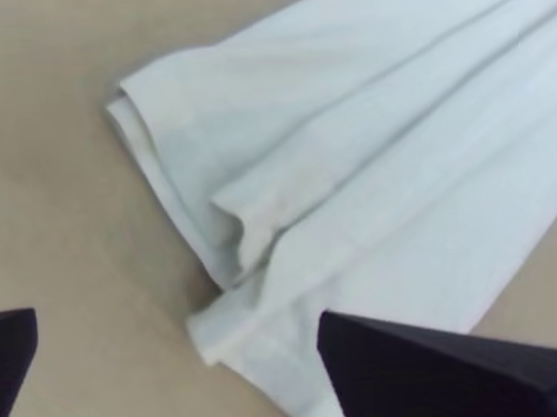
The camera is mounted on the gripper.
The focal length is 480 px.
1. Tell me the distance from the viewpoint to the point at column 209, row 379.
Approx. 19.7 cm
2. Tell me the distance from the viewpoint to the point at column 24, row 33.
Approx. 17.0 cm
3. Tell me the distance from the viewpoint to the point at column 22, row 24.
Approx. 17.0 cm
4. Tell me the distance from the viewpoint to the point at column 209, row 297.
Approx. 19.7 cm
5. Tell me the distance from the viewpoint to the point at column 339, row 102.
Approx. 22.1 cm
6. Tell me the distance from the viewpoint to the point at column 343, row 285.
Approx. 22.0 cm
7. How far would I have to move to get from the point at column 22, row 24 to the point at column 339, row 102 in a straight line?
Approx. 14.7 cm
